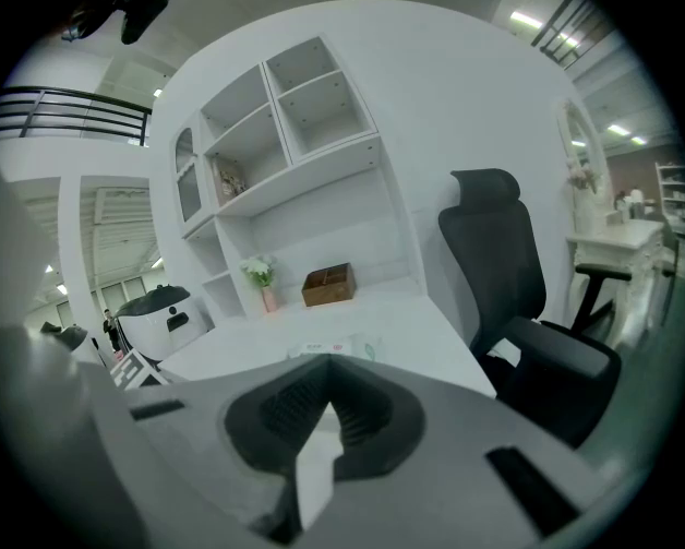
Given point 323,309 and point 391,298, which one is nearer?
point 391,298

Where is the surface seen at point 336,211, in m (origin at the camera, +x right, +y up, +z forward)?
(-0.026, 0.279, 0.698)

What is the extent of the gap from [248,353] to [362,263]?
22.01 inches

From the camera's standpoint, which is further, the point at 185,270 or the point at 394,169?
the point at 185,270

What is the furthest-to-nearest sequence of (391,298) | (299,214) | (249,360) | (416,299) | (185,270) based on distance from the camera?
(185,270)
(299,214)
(391,298)
(416,299)
(249,360)

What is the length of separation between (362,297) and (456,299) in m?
0.480

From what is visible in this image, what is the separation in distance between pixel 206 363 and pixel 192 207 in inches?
26.54

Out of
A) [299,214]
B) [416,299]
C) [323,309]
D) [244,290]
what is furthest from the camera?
[299,214]

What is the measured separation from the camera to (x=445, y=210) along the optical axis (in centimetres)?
50.9

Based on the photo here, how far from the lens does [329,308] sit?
1.918 feet

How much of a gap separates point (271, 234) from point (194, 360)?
2.100 ft

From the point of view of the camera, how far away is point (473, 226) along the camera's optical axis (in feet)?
1.623

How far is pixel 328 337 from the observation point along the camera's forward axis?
0.402m

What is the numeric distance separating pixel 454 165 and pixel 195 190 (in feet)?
3.742

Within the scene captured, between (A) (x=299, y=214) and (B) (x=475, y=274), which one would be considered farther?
(A) (x=299, y=214)

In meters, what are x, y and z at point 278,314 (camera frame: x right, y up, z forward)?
(-0.280, -0.178, 0.683)

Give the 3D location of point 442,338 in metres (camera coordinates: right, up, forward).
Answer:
(0.195, -0.124, 0.282)

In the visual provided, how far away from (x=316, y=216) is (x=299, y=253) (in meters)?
0.196

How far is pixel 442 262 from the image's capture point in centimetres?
67.3

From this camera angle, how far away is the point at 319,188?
0.686 meters

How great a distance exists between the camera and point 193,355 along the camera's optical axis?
441 mm

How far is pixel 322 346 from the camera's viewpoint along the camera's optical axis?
290 mm

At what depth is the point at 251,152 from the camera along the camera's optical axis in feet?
2.117
